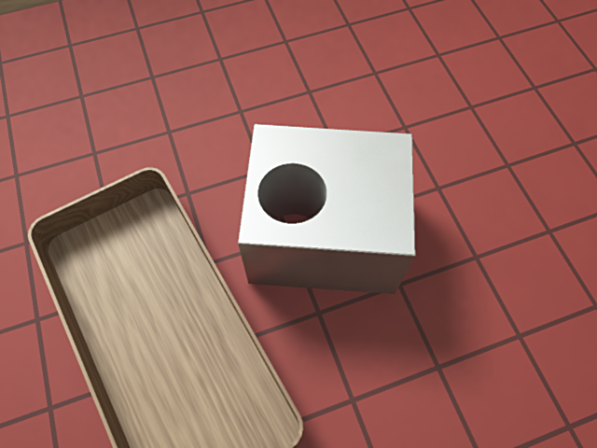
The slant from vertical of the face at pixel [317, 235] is 90°.
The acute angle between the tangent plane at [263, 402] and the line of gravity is 90°.
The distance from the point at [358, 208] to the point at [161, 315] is 4.6 inches.
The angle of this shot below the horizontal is 64°.
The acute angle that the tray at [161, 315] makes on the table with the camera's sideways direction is 59°.
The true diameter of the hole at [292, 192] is 1.3 inches.
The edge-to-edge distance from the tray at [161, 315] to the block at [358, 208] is 0.4 inches.
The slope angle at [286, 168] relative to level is 89°.
